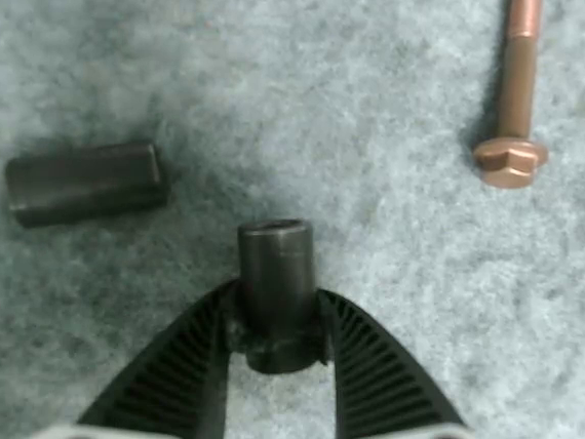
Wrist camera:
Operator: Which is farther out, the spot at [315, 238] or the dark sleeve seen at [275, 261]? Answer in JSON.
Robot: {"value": "spot at [315, 238]"}
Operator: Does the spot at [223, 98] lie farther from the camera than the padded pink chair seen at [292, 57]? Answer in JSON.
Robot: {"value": null}
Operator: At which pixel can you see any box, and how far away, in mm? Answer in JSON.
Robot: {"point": null, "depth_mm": null}
